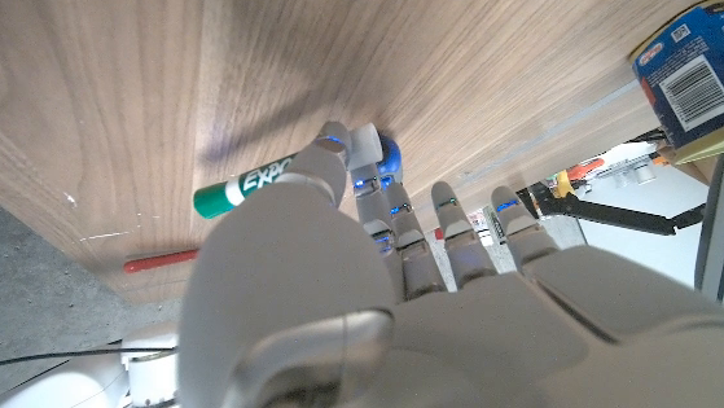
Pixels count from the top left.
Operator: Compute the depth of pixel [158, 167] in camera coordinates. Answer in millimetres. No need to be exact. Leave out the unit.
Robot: 193
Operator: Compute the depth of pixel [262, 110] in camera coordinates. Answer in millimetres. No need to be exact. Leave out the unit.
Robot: 169
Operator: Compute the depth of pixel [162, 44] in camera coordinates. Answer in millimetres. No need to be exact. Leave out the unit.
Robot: 118
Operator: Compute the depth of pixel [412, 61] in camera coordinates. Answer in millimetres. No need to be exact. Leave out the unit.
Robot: 166
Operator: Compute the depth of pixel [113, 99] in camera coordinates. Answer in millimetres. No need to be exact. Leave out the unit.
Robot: 134
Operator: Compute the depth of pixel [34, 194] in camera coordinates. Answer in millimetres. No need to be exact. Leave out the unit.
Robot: 184
